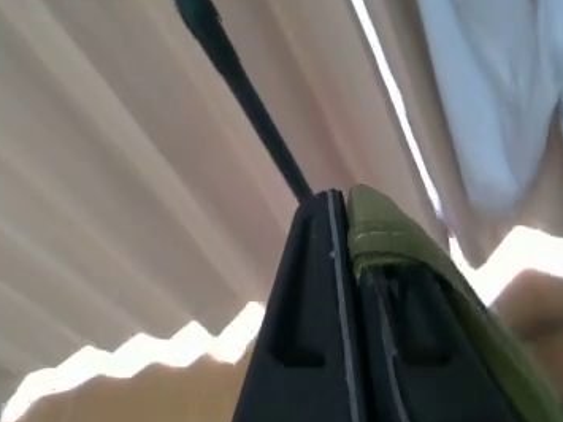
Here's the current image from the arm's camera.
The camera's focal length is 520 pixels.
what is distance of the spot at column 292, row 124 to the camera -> around 85.5 cm
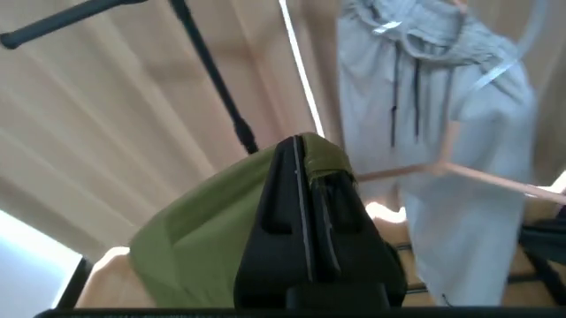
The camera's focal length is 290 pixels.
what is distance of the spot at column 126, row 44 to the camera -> around 69.4 cm
